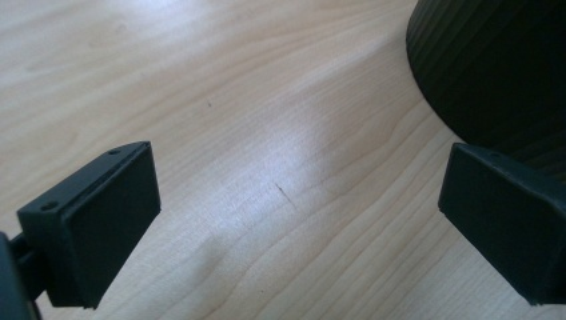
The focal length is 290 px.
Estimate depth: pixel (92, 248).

0.064 m

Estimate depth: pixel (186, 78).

0.190 m

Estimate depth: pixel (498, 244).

0.073 m

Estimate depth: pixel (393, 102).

0.195 m

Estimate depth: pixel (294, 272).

0.148 m

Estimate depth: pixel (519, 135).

0.157 m

